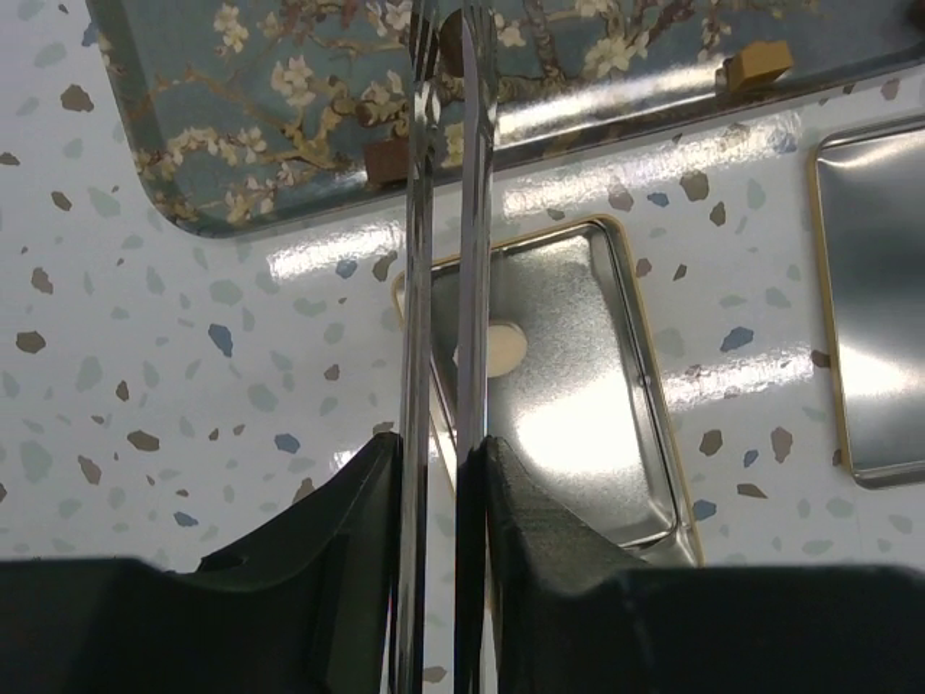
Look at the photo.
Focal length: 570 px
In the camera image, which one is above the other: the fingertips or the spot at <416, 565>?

The fingertips appear above the spot at <416, 565> in the camera image.

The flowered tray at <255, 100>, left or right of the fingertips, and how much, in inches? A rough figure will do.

It's 4 inches to the left.

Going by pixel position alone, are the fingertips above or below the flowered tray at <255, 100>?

In the 2D image, the fingertips are below the flowered tray at <255, 100>.

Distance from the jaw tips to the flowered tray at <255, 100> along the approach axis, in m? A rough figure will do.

The flowered tray at <255, 100>: 0.23 metres.

